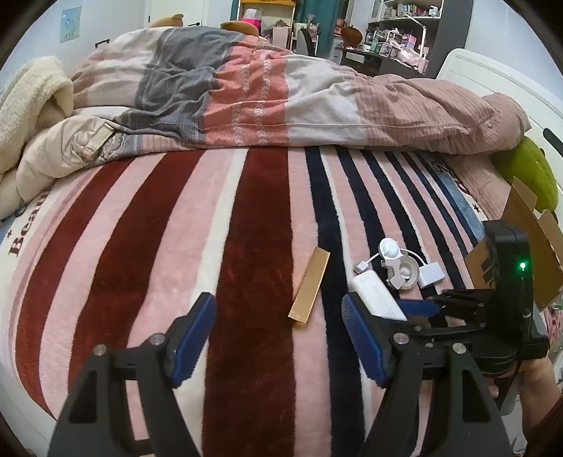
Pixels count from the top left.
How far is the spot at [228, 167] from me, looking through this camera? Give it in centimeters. 33 cm
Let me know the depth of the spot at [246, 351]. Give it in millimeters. 160 mm
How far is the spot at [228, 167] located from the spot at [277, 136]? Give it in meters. 0.12 m
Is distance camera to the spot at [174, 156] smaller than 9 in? no
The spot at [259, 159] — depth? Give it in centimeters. 36 cm
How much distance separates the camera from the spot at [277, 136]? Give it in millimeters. 377 mm
